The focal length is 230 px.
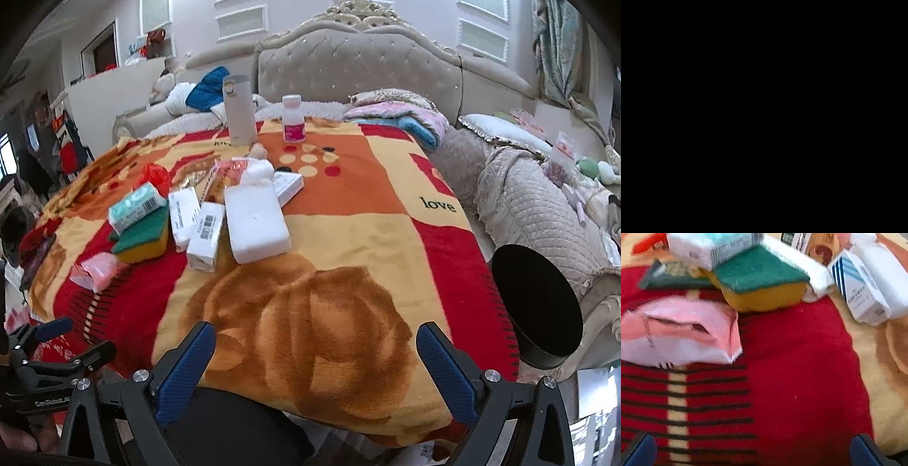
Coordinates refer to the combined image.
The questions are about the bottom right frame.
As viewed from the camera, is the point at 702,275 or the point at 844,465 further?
the point at 702,275

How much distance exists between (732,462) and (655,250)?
0.27 metres

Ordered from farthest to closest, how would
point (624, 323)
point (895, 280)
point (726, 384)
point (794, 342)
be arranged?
point (895, 280) → point (794, 342) → point (726, 384) → point (624, 323)

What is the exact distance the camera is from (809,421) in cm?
13.3

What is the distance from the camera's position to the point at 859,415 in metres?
0.14

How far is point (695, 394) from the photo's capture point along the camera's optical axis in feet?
0.45

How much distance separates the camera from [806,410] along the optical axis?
0.447 ft

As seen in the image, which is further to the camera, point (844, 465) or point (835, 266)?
point (835, 266)

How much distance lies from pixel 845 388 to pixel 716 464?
0.10 meters

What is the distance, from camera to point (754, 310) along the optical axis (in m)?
0.17

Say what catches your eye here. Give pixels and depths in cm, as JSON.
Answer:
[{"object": "dark green packet", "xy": [672, 275], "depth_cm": 20.3}, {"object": "pink wrapper", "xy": [676, 337], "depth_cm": 12.4}, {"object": "blue-striped box", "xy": [859, 290], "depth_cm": 18.6}, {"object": "teal tissue pack", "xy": [717, 234], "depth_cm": 16.1}, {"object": "blanket", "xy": [800, 367], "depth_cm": 15.4}, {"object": "white bottle", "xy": [887, 273], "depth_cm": 20.5}]

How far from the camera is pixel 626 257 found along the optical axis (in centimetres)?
24.9

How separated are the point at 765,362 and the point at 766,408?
3.2cm

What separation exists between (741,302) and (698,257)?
2.06 inches

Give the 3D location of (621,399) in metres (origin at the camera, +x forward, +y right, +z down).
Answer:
(0.127, -0.093, 0.031)

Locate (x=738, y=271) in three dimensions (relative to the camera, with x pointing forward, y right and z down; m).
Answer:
(0.169, -0.019, -0.059)

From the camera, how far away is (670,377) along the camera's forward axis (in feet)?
0.47

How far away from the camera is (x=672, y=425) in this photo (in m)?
0.12
